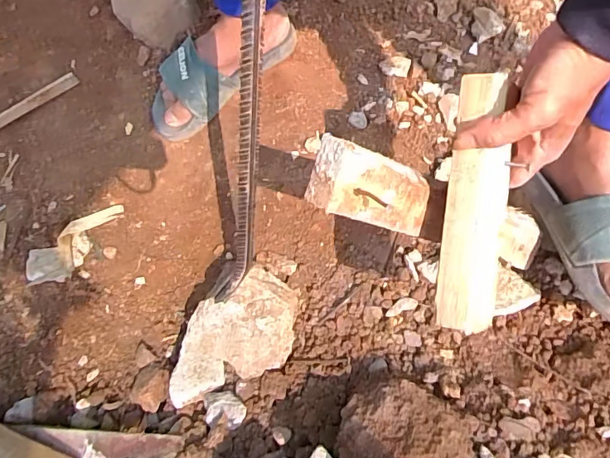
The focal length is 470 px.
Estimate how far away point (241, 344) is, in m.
0.545
